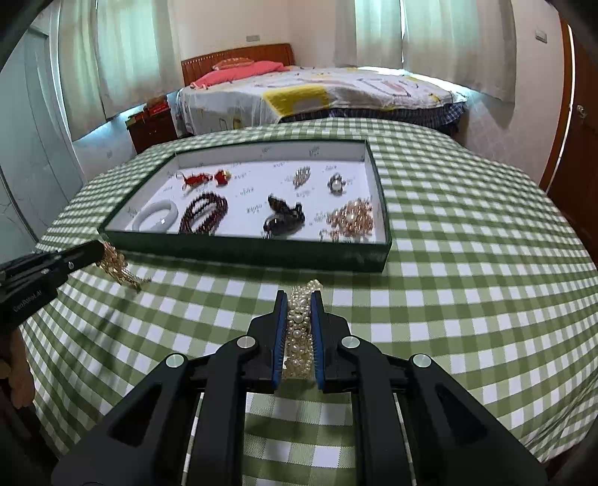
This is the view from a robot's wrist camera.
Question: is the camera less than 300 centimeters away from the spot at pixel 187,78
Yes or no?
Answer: Yes

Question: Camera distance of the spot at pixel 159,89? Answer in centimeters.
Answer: The spot at pixel 159,89 sits about 163.1 centimeters away.

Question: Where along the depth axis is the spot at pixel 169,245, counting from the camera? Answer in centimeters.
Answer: The depth is 19.6 centimeters.

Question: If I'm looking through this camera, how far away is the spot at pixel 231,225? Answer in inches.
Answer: Somewhere near 9.3 inches.

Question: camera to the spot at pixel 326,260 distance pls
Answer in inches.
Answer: It's 6.9 inches away.

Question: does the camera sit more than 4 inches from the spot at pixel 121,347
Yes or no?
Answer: Yes

